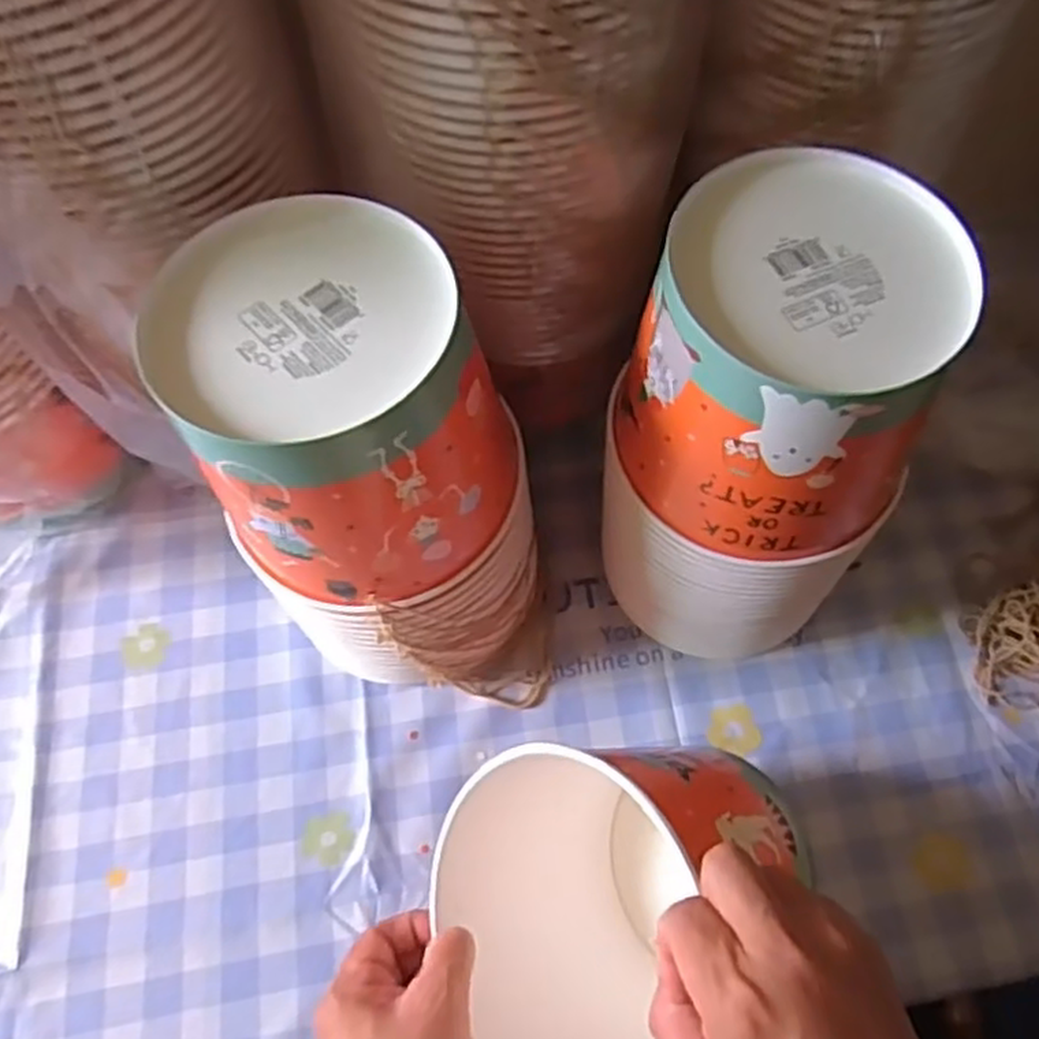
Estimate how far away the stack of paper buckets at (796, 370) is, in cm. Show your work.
Edge pixels: (877, 158), (658, 640)
Real size ≈ 30.0 cm
Apparent size = √((877 - 658)² + (640 - 158)²) = 529 px
Focal length ≈ 840 px
Distance = focal length × real size / apparent size = 840 × 30.0 / 529 = 47.6 cm
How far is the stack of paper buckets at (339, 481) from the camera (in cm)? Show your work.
Edge pixels: (261, 201), (513, 707)
Real size ≈ 31.5 cm
Apparent size = √((513 - 261)² + (707 - 201)²) = 565 px
Distance = focal length × real size / apparent size = 840 × 31.5 / 565 = 46.8 cm
